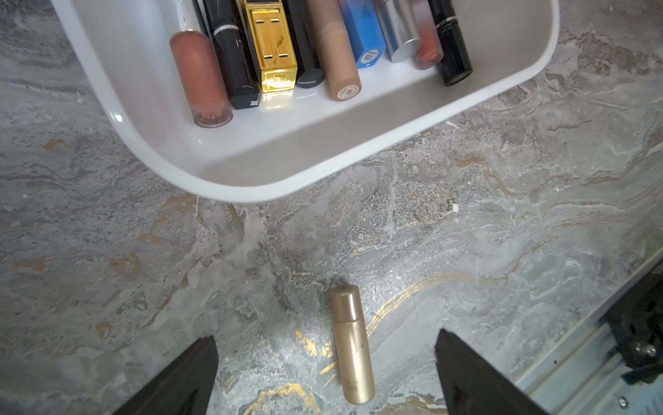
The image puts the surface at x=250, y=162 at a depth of 15.2 cm.
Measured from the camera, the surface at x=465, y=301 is 18.4 cm away.
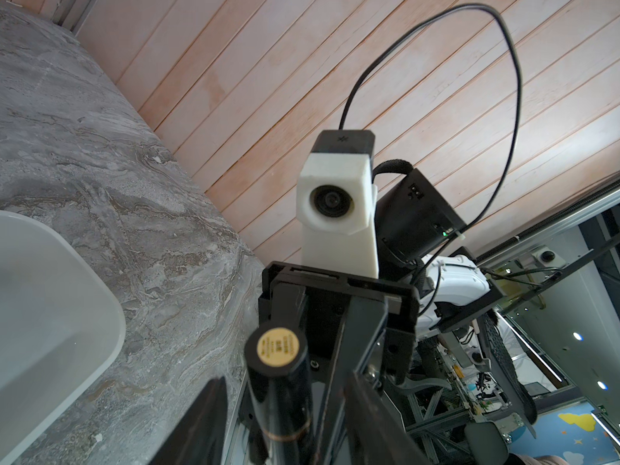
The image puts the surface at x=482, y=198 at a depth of 66.8 cm.
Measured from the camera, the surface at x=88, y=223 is 32.9 cm away.
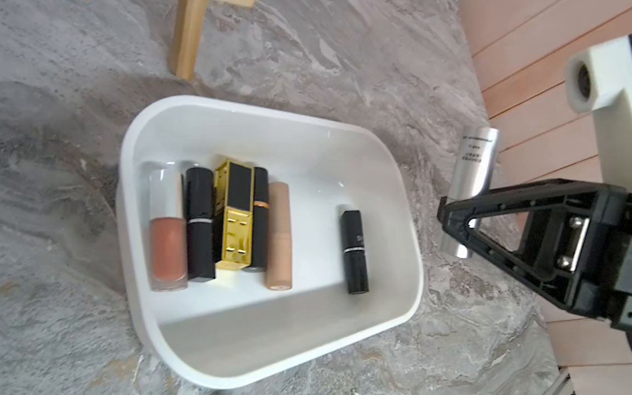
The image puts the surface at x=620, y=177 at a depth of 20.6 cm.
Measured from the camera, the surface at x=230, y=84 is 34.5 cm away.
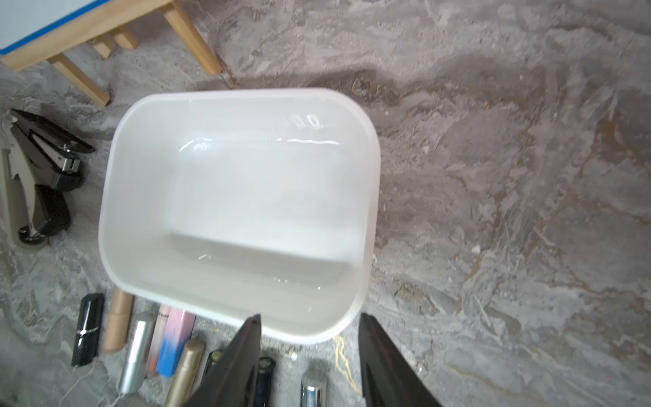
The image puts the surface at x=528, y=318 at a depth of 17.1 cm.
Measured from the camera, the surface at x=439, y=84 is 20.2 cm away.
